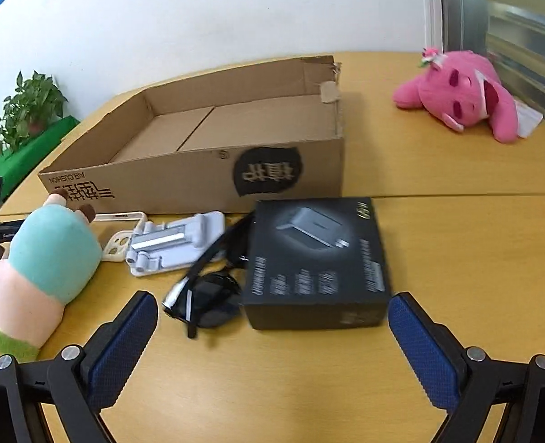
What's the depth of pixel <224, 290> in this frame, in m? About 0.225 metres from the camera.
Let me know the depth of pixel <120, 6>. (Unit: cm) Depth: 72.7 centimetres.
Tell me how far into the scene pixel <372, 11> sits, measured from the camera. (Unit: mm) Close to 698 millimetres.
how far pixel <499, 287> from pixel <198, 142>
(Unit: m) approx 0.458 metres
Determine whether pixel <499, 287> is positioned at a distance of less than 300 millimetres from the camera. yes
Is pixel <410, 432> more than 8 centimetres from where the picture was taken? yes
